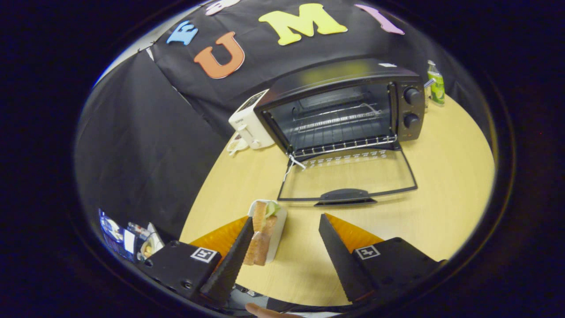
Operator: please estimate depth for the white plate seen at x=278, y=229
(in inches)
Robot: The camera is 9.9 in from the white plate seen at x=278, y=229.
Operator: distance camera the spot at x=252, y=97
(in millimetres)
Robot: Looks like 529 mm.
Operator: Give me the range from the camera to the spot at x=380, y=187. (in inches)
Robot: It's roughly 9.6 in from the lens.
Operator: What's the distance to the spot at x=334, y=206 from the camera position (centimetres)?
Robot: The spot at x=334, y=206 sits about 26.5 cm away.
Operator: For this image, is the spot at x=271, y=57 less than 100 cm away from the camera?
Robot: yes
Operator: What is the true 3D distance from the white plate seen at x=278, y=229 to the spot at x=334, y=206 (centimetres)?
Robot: Approximately 12.3 cm.
